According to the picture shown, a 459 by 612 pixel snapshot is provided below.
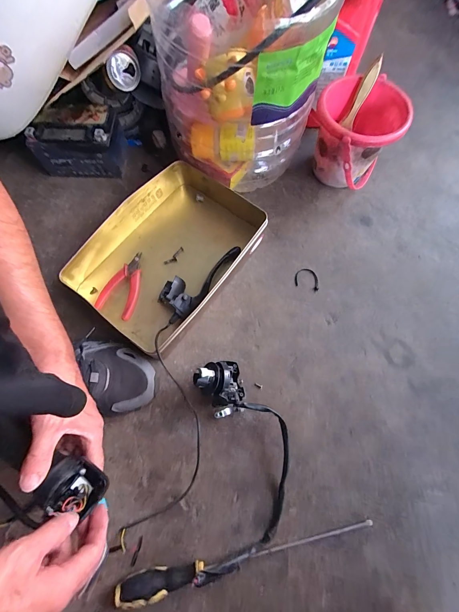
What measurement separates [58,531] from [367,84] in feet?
2.396

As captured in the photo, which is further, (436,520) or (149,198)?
(149,198)

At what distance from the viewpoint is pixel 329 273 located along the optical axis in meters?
0.537

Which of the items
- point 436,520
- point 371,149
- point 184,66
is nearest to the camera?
point 184,66

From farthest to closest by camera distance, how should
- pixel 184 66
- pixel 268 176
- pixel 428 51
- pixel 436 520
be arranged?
pixel 428 51, pixel 268 176, pixel 436 520, pixel 184 66

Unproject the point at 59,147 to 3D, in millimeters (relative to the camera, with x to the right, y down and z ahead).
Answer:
(-307, -286, 516)

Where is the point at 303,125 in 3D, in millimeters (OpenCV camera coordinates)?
(124, -303, 481)

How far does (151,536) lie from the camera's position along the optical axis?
1.277 ft

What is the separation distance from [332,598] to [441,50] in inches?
48.80

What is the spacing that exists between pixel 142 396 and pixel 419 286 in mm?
507

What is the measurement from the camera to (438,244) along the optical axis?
0.547m

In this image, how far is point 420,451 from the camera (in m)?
0.427

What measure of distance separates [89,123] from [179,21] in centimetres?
26.0

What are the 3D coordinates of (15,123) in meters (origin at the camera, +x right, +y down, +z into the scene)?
(-0.350, -0.298, 0.468)

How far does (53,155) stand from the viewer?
529 millimetres

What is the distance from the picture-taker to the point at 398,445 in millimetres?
429

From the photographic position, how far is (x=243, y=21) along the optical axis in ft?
1.321

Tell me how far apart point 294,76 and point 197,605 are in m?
0.690

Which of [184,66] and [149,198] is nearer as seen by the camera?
[184,66]

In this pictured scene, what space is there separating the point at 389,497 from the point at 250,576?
0.219 m

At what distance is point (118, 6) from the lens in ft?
1.401

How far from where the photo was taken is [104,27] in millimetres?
435
